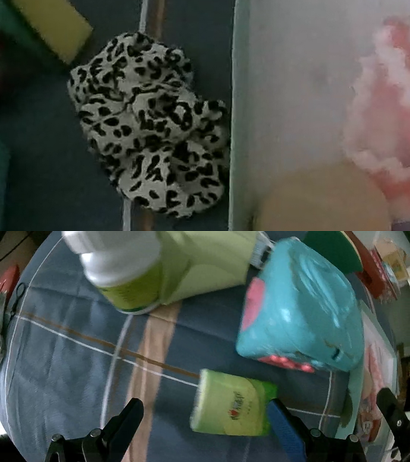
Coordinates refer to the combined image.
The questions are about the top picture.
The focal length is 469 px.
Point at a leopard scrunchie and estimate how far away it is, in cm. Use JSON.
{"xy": [157, 120], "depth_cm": 17.3}
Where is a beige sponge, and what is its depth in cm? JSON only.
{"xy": [320, 230], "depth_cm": 15.2}
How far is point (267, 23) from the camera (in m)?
0.225
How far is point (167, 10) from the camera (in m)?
0.248
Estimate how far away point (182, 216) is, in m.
0.176
